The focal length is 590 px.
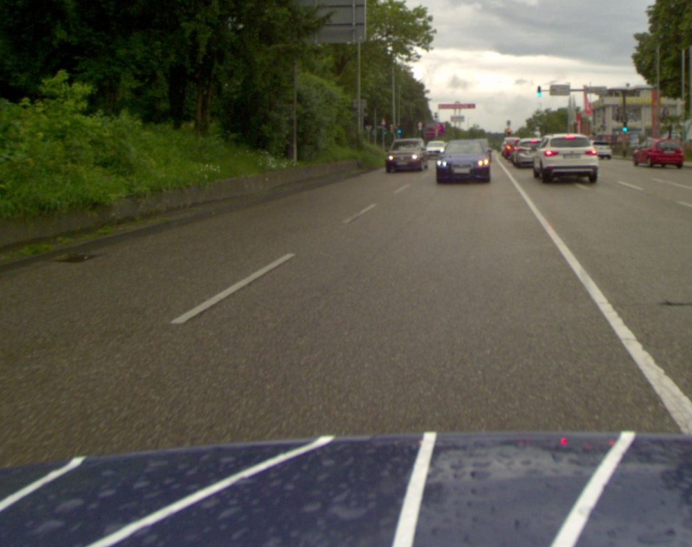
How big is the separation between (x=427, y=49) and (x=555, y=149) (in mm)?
16058

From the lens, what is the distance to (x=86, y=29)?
15437 millimetres

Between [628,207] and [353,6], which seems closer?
[628,207]

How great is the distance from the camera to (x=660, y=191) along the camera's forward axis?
1556 cm

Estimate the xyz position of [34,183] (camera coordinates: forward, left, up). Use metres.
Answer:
(9.14, 4.43, 1.36)

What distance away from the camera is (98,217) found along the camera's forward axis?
34.4ft

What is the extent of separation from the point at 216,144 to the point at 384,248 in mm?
10244

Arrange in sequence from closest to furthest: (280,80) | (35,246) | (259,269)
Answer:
(259,269) < (35,246) < (280,80)

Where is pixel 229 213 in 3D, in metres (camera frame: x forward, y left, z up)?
(14.13, 2.60, 1.43)

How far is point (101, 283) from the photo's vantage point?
7.83 m

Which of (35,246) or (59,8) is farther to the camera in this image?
(59,8)

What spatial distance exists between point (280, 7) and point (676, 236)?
12.9 m

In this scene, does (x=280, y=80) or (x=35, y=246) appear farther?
(x=280, y=80)

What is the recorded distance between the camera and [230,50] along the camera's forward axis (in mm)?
16257

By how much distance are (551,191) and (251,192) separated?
27.8ft

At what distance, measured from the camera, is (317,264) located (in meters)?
8.12

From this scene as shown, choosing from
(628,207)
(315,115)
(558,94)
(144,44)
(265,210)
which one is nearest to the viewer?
(628,207)

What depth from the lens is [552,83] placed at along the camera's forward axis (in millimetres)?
43543

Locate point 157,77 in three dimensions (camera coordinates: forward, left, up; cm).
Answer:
(1825, 574, 603)

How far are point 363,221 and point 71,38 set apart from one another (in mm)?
9144

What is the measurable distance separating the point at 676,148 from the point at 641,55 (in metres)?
24.5

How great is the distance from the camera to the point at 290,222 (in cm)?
1198

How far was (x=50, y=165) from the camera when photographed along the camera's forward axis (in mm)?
10121
